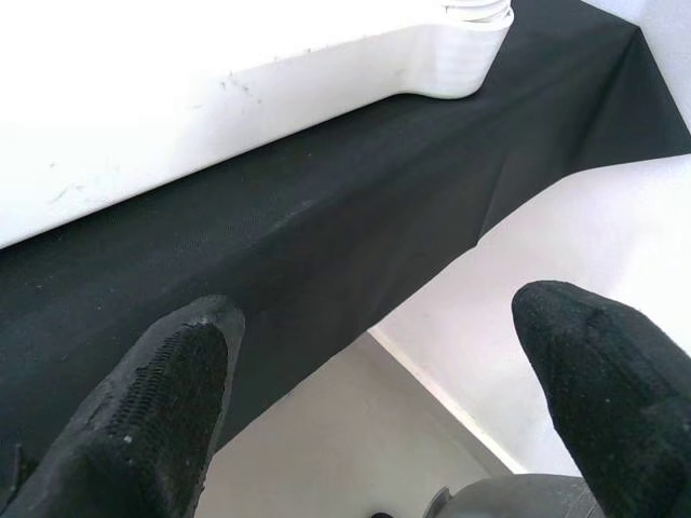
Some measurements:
What depth would a depth sensor at the camera report for the point at 81,275? Round it. -> 16 cm
How far would I have to move to get from the point at 17,259 to the point at 294,228 in a straight line? Round it. -> 11 cm
i need the depth for the point at 294,228
Round it. -> 20 cm
What's the distance to the point at 147,336 from the camera position? Round it. -> 8 cm
I need to know which of the point at 141,133 and the point at 427,168 is farther from the camera. -> the point at 427,168
Give the depth of the point at 17,259 relative to the camera. Round it. -> 16 cm
Distance of the point at 484,187 from the lens? Round it. -> 30 cm
Not the pixel distance, the real one: how far is the point at 81,275 from the point at 141,133? Round it. -> 6 cm
